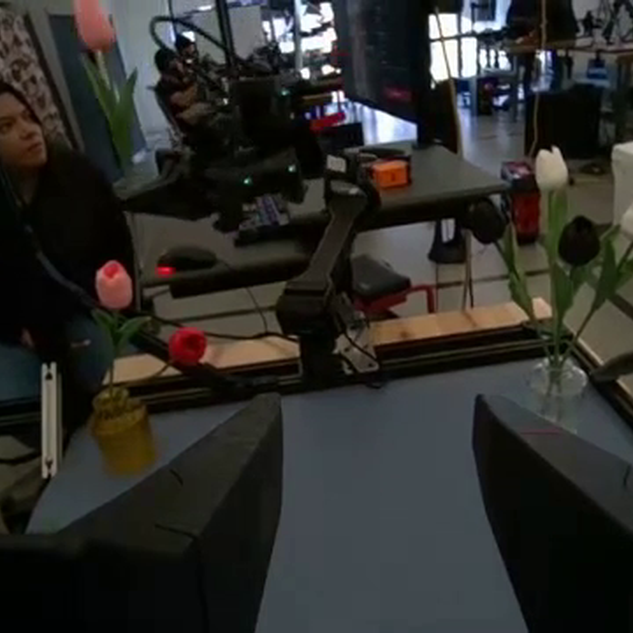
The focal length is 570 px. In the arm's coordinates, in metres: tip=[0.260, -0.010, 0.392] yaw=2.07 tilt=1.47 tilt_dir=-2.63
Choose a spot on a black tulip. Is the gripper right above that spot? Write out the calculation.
Black tulip: at (579, 243)
Going straight down, the gripper lands: below the picture
Offset right in the picture ≈ 0.186 m
Offset up in the picture ≈ 0.372 m
Picture right, in the arm's axes = (cos(yaw), sin(yaw)) = (cos(2.07), sin(2.07)) = (-0.479, 0.878)
Picture up, in the arm's axes = (-sin(yaw), cos(yaw)) = (-0.878, -0.479)
Move = offset right × picture right + offset up × picture up = 0.186 × (-0.479, 0.878) + 0.372 × (-0.878, -0.479) = (-0.416, -0.015) m
Target = tip + move = (0.260, -0.010) + (-0.416, -0.015) = (-0.156, -0.025) m
Length of the move = √((-0.416)² + (-0.015)²) = 0.416 m
Lined up (within 0.02 m)? 0.416 ≥ 0.02, so no
